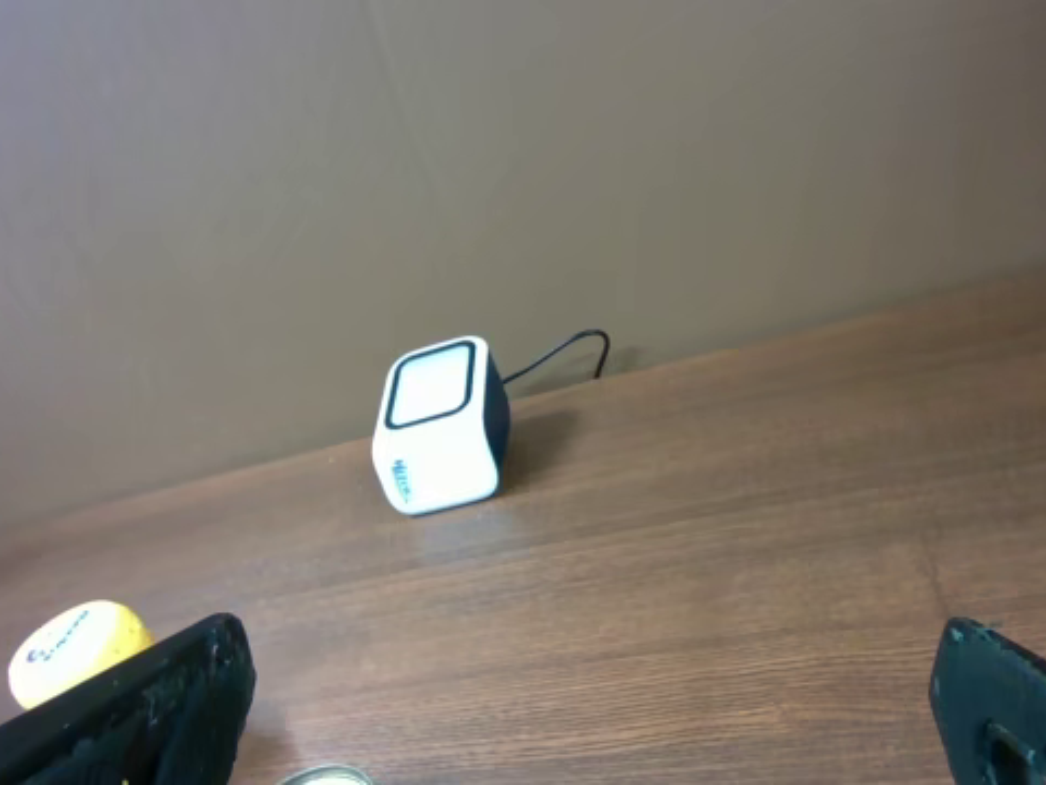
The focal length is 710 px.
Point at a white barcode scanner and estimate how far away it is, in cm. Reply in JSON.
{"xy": [447, 415], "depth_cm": 51.2}
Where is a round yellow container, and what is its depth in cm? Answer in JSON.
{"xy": [92, 635], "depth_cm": 33.8}
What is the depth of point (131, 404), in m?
0.73
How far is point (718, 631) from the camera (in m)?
0.34
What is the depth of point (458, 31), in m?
0.54
